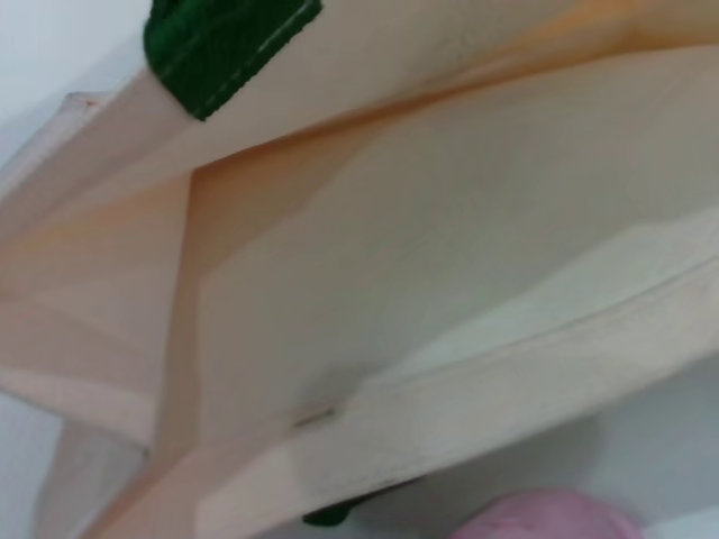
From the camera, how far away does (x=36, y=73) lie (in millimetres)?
384

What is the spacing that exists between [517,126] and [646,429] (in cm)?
12.1

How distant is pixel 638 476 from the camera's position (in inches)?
9.03

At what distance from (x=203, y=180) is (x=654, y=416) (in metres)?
0.190

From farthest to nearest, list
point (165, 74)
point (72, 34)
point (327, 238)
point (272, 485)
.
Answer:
point (72, 34) > point (327, 238) > point (272, 485) > point (165, 74)

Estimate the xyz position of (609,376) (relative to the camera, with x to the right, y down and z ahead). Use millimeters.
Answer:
(63, 27, 177)

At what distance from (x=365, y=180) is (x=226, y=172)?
0.192 ft

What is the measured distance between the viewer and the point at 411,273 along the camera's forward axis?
23.0 centimetres

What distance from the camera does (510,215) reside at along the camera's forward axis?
236 mm

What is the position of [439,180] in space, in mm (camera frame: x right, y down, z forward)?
(27, -34, 257)

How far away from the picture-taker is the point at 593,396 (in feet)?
0.571

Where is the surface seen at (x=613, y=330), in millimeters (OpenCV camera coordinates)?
(67, 16, 187)

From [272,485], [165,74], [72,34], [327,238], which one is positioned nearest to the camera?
[165,74]

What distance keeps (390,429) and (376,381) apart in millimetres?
19

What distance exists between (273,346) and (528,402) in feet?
0.282

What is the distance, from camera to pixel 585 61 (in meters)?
0.291

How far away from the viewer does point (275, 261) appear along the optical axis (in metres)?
0.247

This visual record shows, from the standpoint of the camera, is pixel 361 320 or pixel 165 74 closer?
pixel 165 74

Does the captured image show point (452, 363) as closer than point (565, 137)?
Yes

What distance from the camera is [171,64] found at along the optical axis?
0.130m

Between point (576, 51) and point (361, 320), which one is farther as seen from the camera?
point (576, 51)

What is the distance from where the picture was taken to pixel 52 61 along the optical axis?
39.2cm
